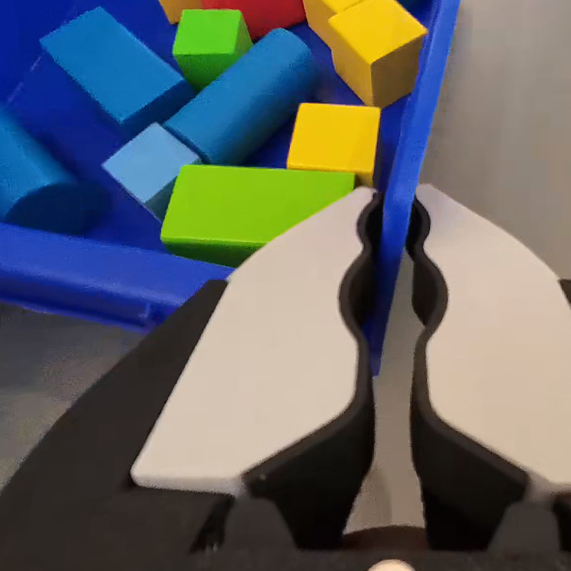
Operator: depth from camera for the green block at (245,208)
In inches, please.
Robot: 6.9
Operator: How much more distant from the viewpoint is the spot at pixel (161,304) than the spot at pixel (452,467), in inches?
Robot: 3.0
Operator: Looking at this photo, what's the depth of the spot at pixel (15,25), in inches?
Robot: 9.9
Operator: closer one? the spot at pixel (136,12) / the spot at pixel (107,248)
Robot: spot at pixel (107,248)
